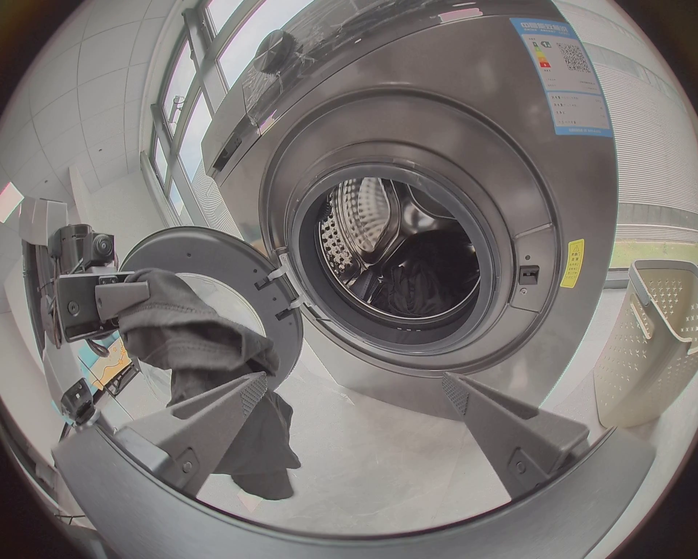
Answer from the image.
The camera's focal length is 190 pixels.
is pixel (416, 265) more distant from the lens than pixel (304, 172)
yes
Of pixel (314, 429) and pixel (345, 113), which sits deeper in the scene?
pixel (314, 429)
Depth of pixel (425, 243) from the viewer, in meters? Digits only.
0.470
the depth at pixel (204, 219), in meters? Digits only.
1.972
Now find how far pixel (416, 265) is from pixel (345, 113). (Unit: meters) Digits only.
0.363
